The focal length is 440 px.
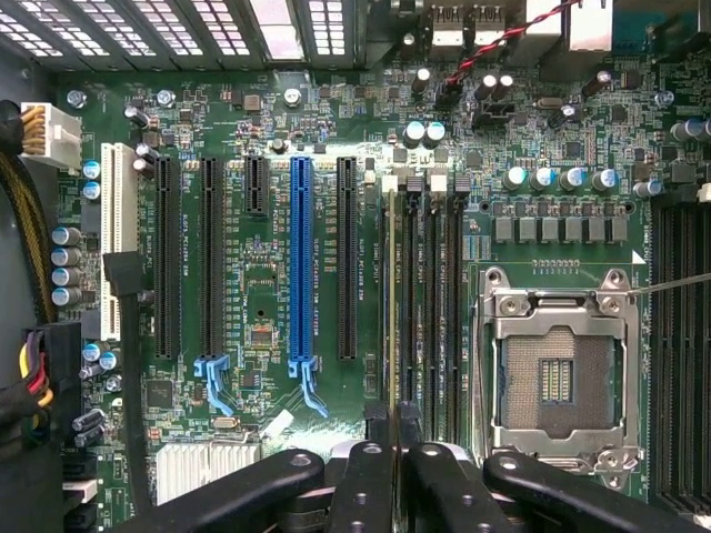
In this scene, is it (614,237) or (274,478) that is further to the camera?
(614,237)

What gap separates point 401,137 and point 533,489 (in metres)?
0.156

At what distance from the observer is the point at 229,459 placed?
196 mm

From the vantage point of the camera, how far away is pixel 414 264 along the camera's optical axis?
0.656ft

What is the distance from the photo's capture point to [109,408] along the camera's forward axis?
8.05 inches

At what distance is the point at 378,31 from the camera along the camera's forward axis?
0.631 ft

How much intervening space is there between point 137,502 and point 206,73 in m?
0.200

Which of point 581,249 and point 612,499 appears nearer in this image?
point 612,499

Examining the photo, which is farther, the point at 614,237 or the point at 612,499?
the point at 614,237

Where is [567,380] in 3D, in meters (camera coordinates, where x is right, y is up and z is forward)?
(0.098, -0.050, 0.200)

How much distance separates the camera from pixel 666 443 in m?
0.200

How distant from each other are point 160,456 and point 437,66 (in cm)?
21.7

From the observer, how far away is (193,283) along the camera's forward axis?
0.203 meters

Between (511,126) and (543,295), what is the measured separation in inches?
3.14

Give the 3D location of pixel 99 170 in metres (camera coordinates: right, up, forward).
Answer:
(-0.115, 0.046, 0.196)

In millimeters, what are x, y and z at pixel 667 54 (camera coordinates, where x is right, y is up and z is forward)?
(142, 99, 197)

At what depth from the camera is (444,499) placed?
8.5cm

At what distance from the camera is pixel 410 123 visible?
0.195m

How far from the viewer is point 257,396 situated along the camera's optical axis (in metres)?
0.203

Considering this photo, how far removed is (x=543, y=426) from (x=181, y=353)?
17.0cm

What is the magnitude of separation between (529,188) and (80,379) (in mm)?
226
